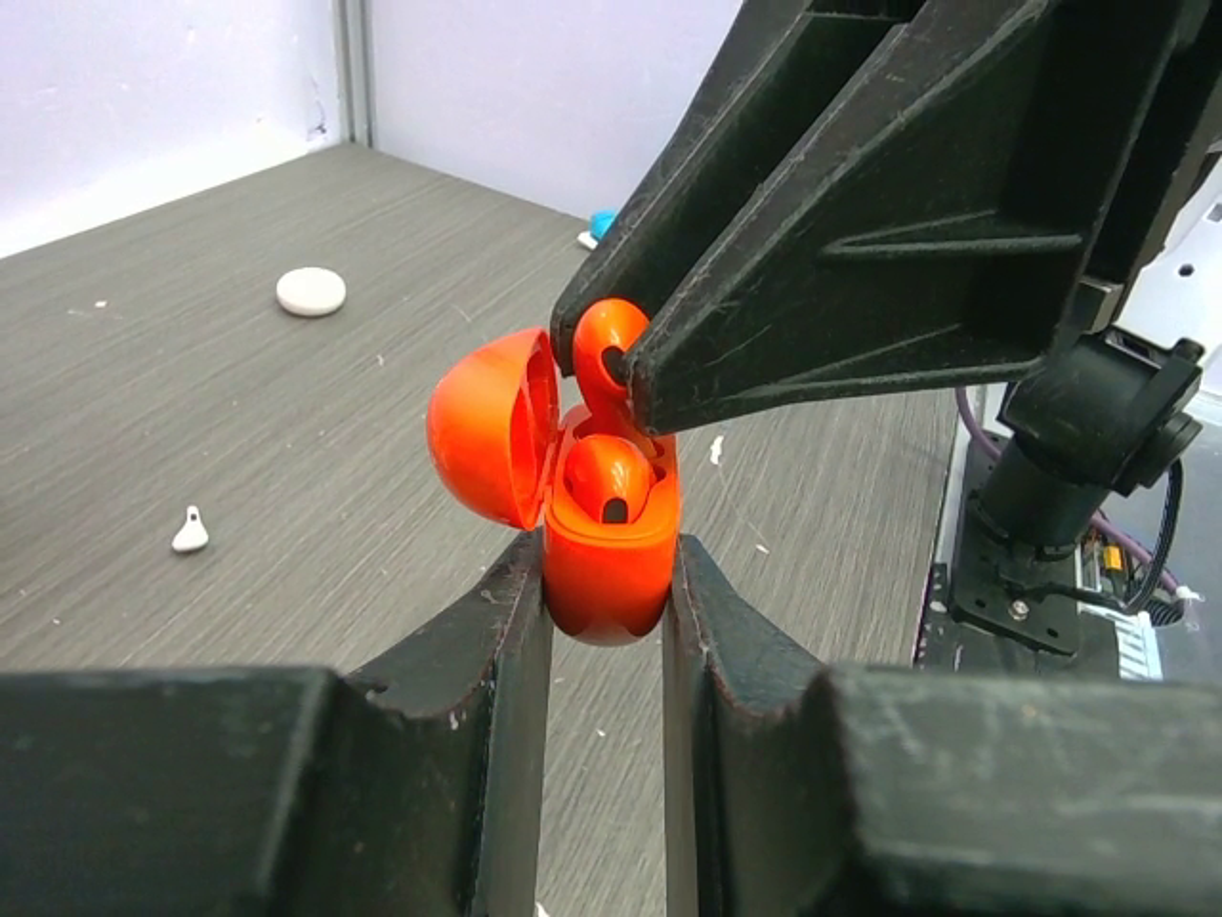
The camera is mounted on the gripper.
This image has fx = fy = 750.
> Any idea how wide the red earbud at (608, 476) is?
1.4cm
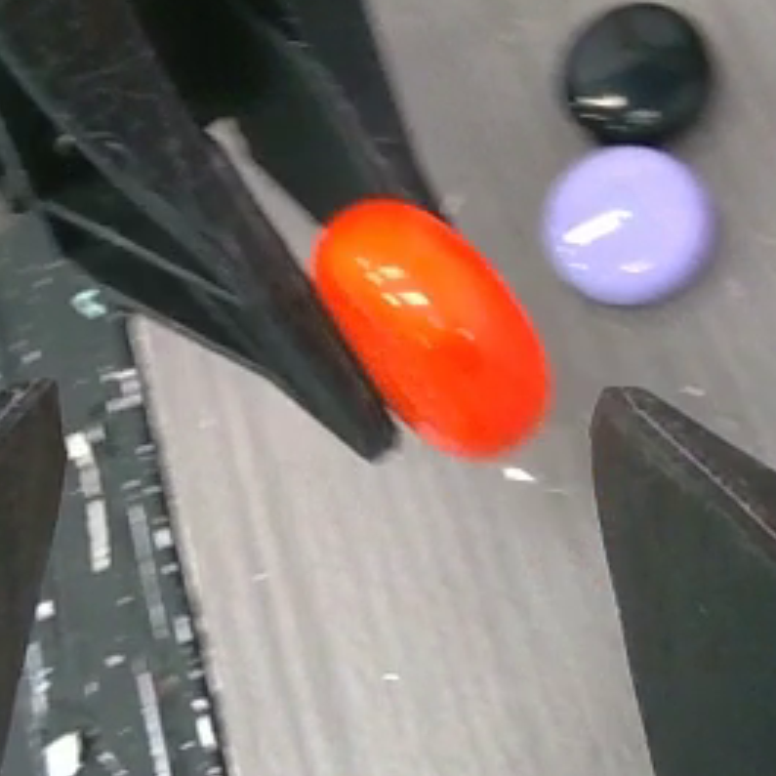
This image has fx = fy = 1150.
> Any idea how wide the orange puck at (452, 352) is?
2.7cm
